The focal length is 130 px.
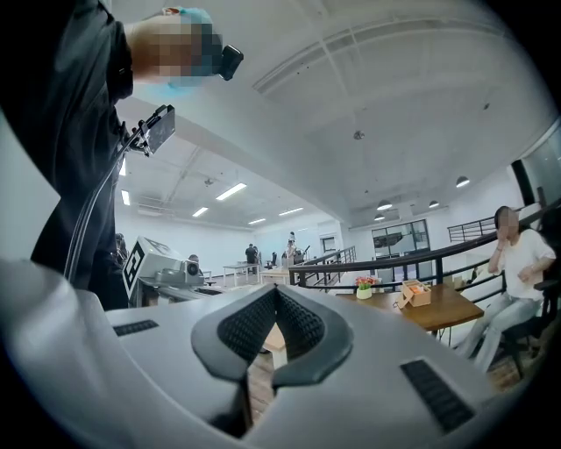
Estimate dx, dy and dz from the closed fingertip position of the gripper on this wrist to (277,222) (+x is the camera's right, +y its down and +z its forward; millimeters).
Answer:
(-87, 8, 7184)

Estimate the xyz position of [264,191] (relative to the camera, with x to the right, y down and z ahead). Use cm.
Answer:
(-61.5, -122.8, 537.1)

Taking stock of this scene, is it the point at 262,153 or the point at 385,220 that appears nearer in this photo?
the point at 262,153

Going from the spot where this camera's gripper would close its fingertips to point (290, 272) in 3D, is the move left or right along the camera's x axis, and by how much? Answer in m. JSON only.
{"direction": "right", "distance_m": 0.154}

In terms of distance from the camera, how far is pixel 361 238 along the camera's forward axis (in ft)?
24.552

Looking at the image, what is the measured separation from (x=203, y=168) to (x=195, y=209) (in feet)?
10.379

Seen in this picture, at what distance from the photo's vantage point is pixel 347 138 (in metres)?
2.710

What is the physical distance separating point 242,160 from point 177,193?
4796 mm

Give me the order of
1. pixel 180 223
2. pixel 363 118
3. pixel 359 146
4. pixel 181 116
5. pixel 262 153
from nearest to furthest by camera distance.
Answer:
1. pixel 181 116
2. pixel 262 153
3. pixel 363 118
4. pixel 359 146
5. pixel 180 223

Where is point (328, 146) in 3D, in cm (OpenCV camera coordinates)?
(125.1, -191.5, 298.3)

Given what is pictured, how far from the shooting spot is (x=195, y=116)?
0.805m

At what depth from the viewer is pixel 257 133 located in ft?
4.652

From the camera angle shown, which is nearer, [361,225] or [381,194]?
[381,194]

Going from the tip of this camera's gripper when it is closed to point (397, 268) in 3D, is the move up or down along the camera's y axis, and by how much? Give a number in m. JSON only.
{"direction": "down", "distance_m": 2.826}

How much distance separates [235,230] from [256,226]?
1.251m

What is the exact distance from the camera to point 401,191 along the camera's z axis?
218.66 inches

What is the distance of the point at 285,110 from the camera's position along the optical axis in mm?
2059

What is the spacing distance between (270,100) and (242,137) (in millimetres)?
1369

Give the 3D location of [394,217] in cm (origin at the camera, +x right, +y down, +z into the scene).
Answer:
(653.0, -23.6, 611.3)

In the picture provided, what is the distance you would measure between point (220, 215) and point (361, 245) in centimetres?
858.5

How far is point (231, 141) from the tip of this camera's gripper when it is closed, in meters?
1.341

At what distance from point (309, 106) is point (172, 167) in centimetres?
377.4

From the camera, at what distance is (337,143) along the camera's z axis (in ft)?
9.479

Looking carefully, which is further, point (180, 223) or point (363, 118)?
point (180, 223)

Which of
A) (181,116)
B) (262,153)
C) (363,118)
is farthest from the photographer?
(363,118)

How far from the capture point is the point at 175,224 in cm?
529.9

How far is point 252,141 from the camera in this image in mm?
1322
